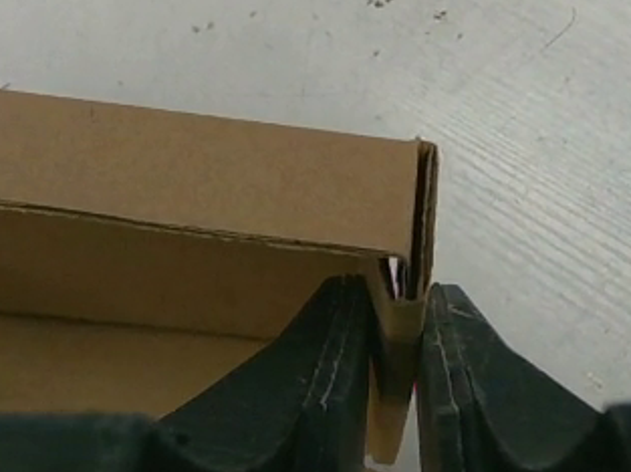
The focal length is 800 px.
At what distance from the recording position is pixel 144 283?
0.166m

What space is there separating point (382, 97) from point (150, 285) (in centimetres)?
15.8

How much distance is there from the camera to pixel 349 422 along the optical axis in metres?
0.101

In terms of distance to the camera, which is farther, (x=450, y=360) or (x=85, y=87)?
(x=85, y=87)

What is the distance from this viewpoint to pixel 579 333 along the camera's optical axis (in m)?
0.258

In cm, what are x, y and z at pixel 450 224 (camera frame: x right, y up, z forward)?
(4.8, 0.4, 28.1)

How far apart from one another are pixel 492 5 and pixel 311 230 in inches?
8.39

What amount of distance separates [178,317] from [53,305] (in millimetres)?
29

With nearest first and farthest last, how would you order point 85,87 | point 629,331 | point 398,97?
point 629,331, point 398,97, point 85,87

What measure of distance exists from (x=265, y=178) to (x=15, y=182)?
0.109ft

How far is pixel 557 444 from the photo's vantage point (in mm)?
71

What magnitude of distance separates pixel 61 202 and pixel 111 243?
4.6 centimetres

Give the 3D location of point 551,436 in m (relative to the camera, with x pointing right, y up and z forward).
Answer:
(0.022, -0.018, 0.073)

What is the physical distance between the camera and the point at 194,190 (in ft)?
0.358

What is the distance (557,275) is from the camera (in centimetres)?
26.3

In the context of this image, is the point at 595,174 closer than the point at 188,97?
Yes

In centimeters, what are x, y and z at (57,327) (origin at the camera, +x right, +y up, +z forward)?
(-5.8, -2.0, 18.7)

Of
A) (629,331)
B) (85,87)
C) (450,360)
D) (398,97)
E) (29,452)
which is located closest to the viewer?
(29,452)

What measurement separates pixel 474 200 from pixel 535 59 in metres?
0.056

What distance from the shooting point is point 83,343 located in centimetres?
18.5

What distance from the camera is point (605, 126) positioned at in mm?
265

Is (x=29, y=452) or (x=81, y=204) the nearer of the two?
(x=29, y=452)

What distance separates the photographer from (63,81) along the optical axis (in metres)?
0.359
